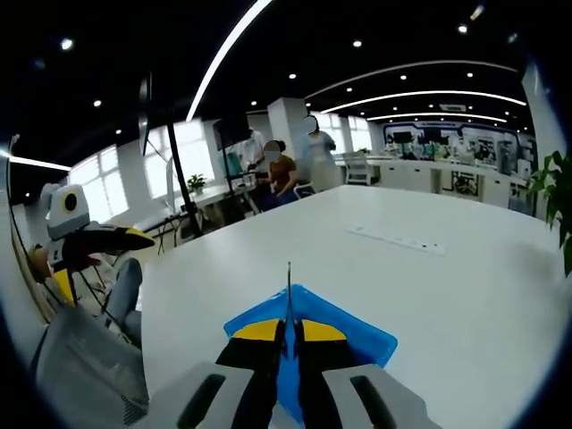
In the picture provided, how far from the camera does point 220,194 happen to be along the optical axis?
201.8 centimetres

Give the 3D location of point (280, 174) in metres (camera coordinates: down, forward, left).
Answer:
(-0.651, 2.217, 0.100)

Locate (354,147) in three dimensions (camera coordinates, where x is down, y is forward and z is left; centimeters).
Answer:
(-268.7, 559.9, -219.6)

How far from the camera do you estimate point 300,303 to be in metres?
0.253

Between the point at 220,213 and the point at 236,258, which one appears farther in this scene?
the point at 220,213

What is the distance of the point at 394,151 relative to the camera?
14.574 ft

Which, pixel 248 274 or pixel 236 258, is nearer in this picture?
pixel 248 274

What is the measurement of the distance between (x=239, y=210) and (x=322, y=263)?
2434 millimetres

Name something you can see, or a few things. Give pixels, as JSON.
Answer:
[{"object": "windows", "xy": [201, 152]}, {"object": "thin tweezers", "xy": [288, 296]}]

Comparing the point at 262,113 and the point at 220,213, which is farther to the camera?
the point at 262,113

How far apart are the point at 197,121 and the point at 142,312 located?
452.6cm

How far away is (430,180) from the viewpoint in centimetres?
183.8

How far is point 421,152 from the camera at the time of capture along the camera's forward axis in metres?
3.983

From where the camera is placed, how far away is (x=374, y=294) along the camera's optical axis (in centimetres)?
27.4

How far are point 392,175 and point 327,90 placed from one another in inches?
112.59

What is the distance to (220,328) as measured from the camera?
25.9cm

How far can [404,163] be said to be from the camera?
2059 mm

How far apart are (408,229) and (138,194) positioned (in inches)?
175.50
